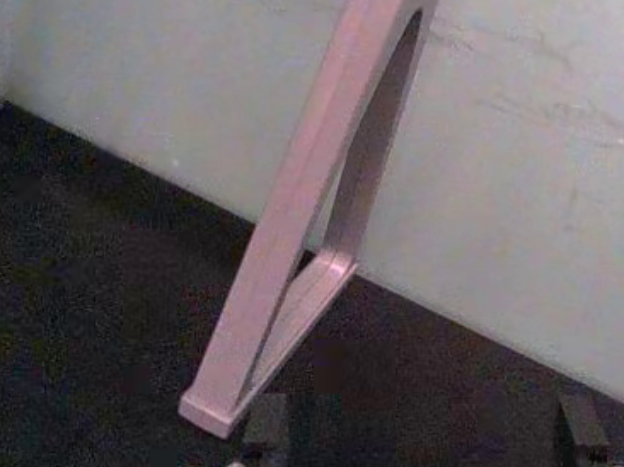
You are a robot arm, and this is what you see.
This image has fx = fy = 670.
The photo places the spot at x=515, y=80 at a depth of 37.1 centimeters.
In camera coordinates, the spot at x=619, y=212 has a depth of 37.7 centimeters.
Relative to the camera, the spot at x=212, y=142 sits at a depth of 46.7 centimeters.
